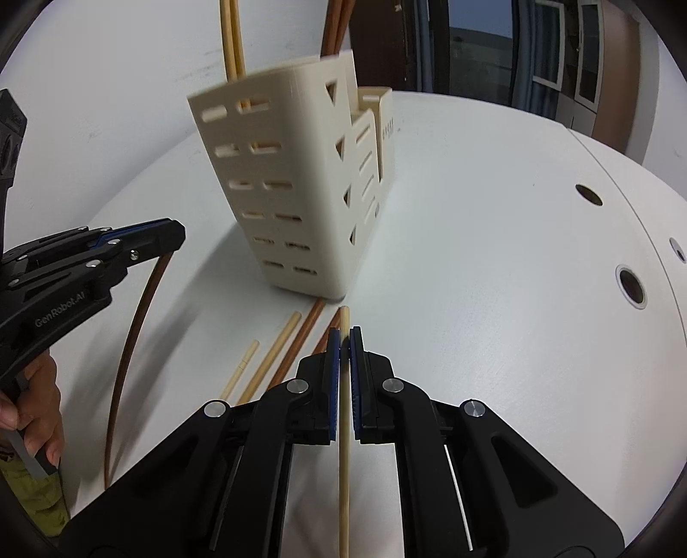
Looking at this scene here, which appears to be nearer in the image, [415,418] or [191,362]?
[415,418]

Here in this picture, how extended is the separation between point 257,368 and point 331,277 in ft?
0.319

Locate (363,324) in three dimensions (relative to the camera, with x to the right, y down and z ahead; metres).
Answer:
(0.017, 0.044, 0.213)

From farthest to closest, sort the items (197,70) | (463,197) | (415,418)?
(197,70)
(463,197)
(415,418)

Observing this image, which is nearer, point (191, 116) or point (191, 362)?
point (191, 362)

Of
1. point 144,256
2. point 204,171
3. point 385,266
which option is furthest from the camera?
point 204,171

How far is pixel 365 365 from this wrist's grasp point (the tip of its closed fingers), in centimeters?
3.5

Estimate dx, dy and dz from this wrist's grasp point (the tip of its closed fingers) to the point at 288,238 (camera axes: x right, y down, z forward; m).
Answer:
(-0.039, -0.059, 0.054)

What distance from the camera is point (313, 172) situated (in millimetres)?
139

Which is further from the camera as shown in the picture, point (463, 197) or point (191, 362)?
point (463, 197)

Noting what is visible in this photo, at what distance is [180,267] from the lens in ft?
0.954

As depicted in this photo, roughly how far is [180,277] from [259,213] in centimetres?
18.1

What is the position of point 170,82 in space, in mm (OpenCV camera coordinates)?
(-555, -606, 541)

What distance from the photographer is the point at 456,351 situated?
18.7 cm

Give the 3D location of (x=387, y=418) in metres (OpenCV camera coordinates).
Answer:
(0.014, 0.046, 0.071)

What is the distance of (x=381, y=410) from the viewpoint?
0.244 feet

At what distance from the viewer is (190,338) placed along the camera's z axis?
8.73 inches

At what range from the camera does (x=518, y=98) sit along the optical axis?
6.061 ft

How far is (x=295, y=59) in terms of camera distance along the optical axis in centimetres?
105.0

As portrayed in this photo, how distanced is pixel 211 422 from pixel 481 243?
0.280 metres

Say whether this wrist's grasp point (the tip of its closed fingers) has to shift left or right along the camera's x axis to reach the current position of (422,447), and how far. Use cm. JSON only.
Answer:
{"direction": "right", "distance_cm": 2.0}

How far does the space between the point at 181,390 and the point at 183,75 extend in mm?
936

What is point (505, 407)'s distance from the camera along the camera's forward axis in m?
0.149

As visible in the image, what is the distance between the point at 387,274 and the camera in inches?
9.59

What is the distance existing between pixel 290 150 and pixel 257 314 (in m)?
0.157

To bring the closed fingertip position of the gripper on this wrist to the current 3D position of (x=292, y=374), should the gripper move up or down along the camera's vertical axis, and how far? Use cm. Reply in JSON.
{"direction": "down", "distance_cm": 4.5}

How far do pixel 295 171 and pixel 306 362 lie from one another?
0.101 m
